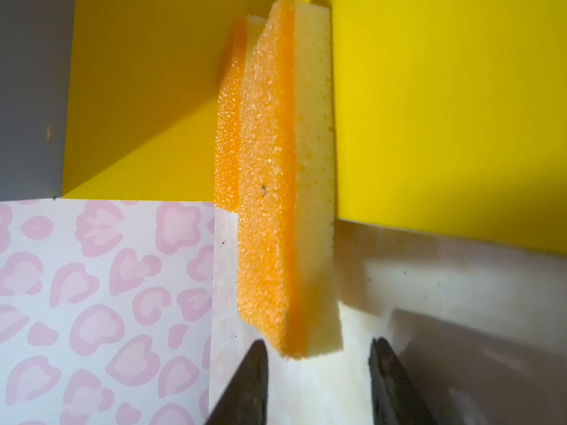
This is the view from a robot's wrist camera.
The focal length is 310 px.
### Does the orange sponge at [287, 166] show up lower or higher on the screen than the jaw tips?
In the picture, the orange sponge at [287, 166] appears higher than the jaw tips.

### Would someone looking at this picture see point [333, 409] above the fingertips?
No.

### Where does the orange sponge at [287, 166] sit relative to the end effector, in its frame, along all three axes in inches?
Approximately 0.3 inches to the left, 1.7 inches up and 1.3 inches forward.

